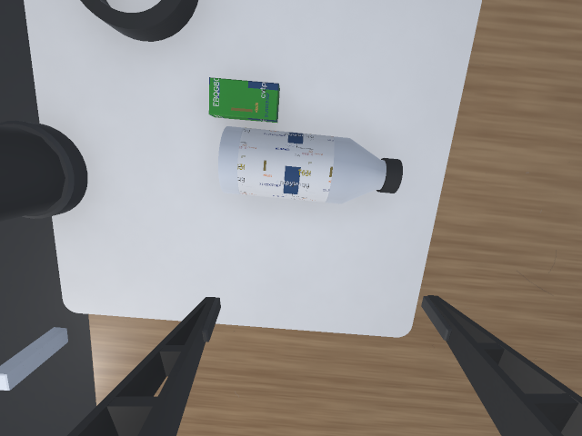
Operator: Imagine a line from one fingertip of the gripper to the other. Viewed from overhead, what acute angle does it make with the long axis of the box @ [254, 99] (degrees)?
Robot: 5 deg.
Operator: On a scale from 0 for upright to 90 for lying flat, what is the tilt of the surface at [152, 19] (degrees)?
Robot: 89 deg.
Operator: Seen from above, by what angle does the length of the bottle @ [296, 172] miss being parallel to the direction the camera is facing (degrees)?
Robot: 86 deg.
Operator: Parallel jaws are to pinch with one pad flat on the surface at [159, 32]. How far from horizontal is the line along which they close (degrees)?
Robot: 0 deg.
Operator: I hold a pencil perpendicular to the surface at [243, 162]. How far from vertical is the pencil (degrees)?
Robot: 2 deg.
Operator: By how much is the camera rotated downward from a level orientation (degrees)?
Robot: 77 deg.
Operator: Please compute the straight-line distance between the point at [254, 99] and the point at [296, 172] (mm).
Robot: 78 millimetres.
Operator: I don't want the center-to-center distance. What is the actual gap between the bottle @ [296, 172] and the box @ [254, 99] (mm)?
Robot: 10 millimetres.
